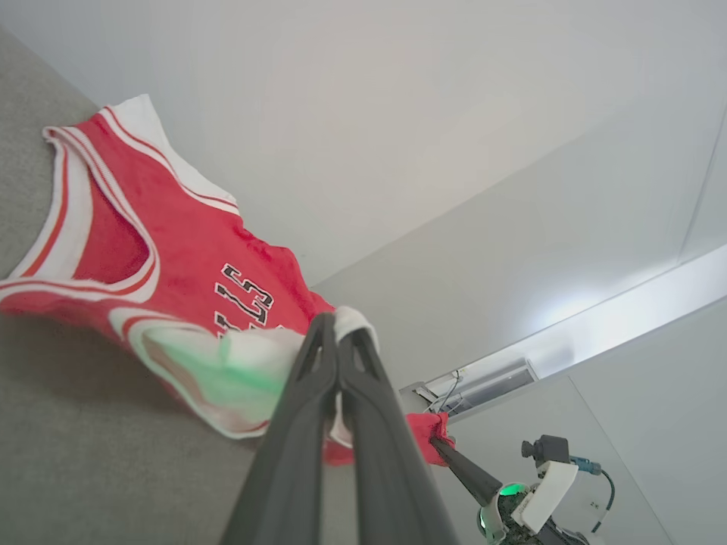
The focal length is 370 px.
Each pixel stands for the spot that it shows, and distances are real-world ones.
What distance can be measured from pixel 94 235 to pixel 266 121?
15.40 inches

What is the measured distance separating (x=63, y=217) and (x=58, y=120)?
0.097 metres

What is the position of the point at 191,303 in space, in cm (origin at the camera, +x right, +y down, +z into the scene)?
(-12.5, 2.2, 26.4)

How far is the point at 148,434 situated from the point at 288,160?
503 millimetres

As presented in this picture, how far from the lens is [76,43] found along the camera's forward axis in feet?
1.319

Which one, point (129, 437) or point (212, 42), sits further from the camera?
point (212, 42)

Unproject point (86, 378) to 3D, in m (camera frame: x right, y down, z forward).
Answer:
(-0.136, 0.052, 0.172)

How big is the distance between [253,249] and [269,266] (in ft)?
0.091

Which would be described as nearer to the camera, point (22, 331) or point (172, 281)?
point (22, 331)

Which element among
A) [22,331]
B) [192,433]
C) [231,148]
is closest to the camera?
[22,331]

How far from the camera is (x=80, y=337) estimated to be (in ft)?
0.589

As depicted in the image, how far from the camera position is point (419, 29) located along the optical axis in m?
0.529

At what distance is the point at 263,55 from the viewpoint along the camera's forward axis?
19.16 inches

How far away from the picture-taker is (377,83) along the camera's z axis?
567 millimetres

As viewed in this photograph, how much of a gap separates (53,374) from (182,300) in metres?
0.103

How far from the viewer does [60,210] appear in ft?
0.675

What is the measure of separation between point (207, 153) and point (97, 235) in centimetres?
37.8

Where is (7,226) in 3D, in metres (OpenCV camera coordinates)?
(-0.179, -0.024, 0.173)

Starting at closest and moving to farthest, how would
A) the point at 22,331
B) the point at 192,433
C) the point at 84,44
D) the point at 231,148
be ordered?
the point at 22,331
the point at 192,433
the point at 84,44
the point at 231,148

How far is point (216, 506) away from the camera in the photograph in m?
0.201

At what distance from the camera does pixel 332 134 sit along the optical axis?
0.601 m

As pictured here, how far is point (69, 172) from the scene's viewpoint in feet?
0.742

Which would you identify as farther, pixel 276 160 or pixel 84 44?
pixel 276 160
